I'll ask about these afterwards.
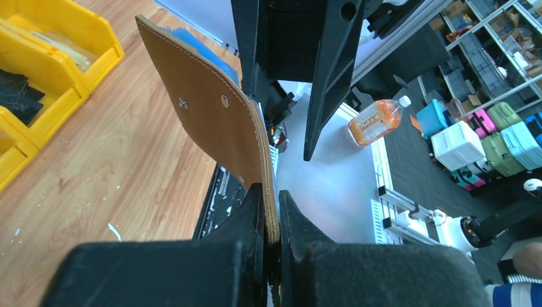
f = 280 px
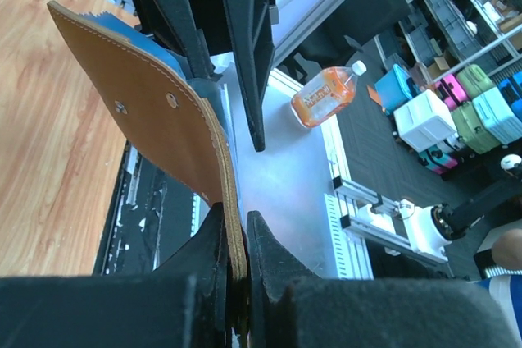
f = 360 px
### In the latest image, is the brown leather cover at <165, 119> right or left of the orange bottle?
left

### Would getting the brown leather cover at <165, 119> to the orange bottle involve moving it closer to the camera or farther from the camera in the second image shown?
farther

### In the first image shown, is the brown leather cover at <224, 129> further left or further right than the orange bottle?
left

